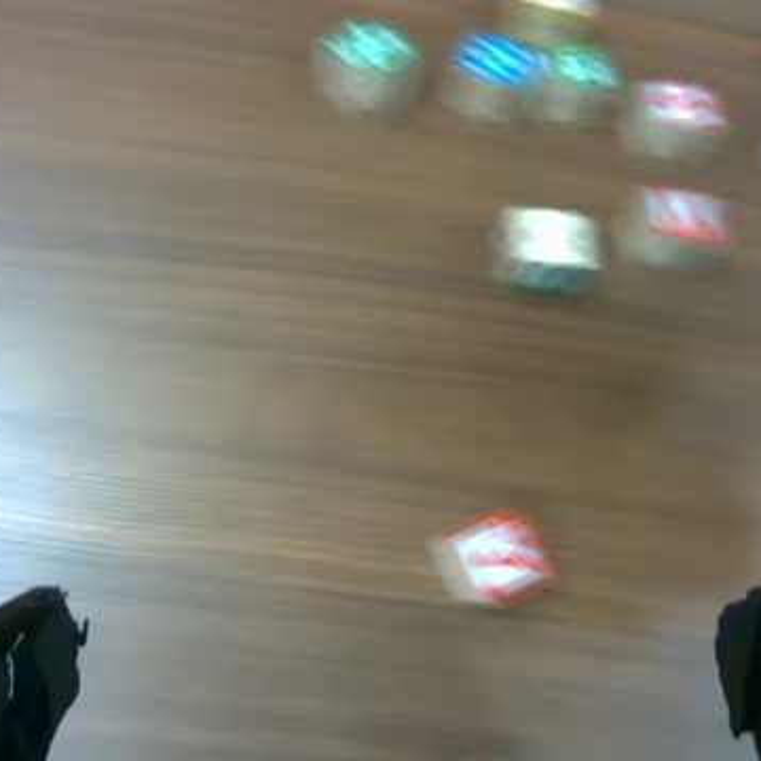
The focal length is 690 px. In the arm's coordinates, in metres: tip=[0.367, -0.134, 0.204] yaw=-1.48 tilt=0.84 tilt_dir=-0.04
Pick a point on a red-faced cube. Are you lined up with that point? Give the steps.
Red-faced cube: at (673, 125)
Going straight down, the gripper lands at: (331, 642)
Error right in the picture: about 0.179 m
Error up in the picture: about 0.280 m
Picture right, in the arm's axes = (cos(yaw), sin(yaw)) = (cos(-1.48), sin(-1.48)) = (0.091, -0.996)
Picture up, in the arm's axes = (-sin(yaw), cos(yaw)) = (0.996, 0.091)
Move = error right * picture right + error up * picture up = 0.179 * (0.091, -0.996) + 0.280 * (0.996, 0.091) = (0.295, -0.153) m
Target = tip + move = (0.367, -0.134) + (0.295, -0.153) = (0.662, -0.287) m
Length of the move = sqrt(0.295^2 + (-0.153)^2) = 0.332 m
Lined up (within 0.02 m)? 0.332 >= 0.02, so no
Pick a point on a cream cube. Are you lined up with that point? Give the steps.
Cream cube: at (546, 242)
Going straight down, the gripper lands at: (331, 642)
Error right in the picture: about 0.096 m
Error up in the picture: about 0.189 m
Picture right, in the arm's axes = (cos(yaw), sin(yaw)) = (cos(-1.48), sin(-1.48)) = (0.091, -0.996)
Picture up, in the arm's axes = (-sin(yaw), cos(yaw)) = (0.996, 0.091)
Move = error right * picture right + error up * picture up = 0.096 * (0.091, -0.996) + 0.189 * (0.996, 0.091) = (0.197, -0.078) m
Target = tip + move = (0.367, -0.134) + (0.197, -0.078) = (0.564, -0.212) m
Length of the move = sqrt(0.197^2 + (-0.078)^2) = 0.212 m
Lined up (within 0.02 m)? 0.212 >= 0.02, so no
